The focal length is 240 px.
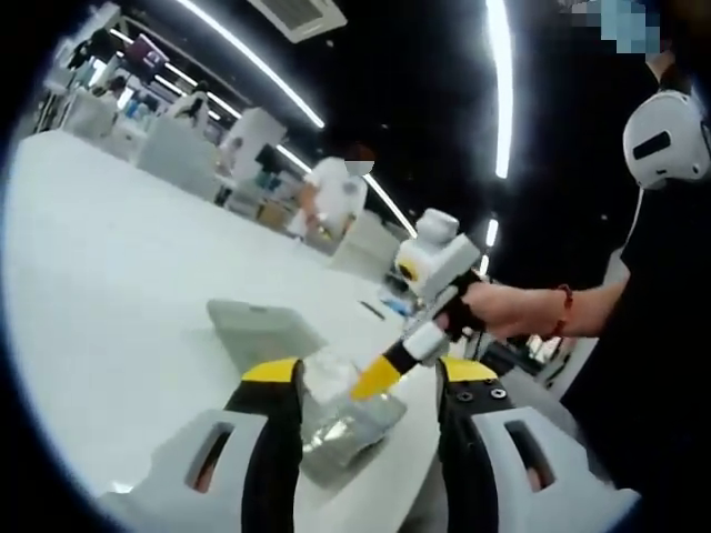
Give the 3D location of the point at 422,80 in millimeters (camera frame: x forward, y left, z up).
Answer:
(2162, -680, 2111)

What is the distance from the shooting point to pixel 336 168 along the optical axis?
1673 mm

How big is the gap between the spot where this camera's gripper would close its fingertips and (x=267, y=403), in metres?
0.068

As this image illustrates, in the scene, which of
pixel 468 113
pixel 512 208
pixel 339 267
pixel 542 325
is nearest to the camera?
pixel 542 325

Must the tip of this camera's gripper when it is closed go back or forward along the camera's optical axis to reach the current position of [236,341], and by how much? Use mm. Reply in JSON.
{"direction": "forward", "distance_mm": 92}

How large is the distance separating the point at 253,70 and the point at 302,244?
4.364m

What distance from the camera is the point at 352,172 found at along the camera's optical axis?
67.87 inches

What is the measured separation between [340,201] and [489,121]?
2103 mm

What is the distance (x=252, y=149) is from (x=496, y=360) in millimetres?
5451

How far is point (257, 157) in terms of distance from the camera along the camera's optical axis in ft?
11.195

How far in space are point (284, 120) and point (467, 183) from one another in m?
3.980

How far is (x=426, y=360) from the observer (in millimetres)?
195

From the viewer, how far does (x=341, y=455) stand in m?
0.171

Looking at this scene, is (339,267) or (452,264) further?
(339,267)

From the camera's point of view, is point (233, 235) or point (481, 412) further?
point (233, 235)

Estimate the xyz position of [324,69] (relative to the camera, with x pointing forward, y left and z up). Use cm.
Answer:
(266.3, 60.8, 282.8)

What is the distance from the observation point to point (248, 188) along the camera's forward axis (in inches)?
109.36

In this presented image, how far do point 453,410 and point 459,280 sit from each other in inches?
6.17

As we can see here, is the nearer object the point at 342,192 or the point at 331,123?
the point at 342,192

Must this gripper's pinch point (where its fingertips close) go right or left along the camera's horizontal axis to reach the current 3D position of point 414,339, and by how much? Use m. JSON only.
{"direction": "right", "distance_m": 0.044}

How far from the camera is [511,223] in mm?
3674

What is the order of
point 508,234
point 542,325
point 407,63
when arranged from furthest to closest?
point 508,234 > point 407,63 > point 542,325

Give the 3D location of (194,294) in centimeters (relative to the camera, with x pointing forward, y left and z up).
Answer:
(28.9, 26.1, -5.6)

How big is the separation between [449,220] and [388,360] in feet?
0.480

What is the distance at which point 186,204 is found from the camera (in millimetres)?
644

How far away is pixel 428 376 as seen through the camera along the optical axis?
20.49 inches

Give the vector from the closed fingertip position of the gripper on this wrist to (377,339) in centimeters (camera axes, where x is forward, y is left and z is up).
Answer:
(48.4, -3.4, -16.8)
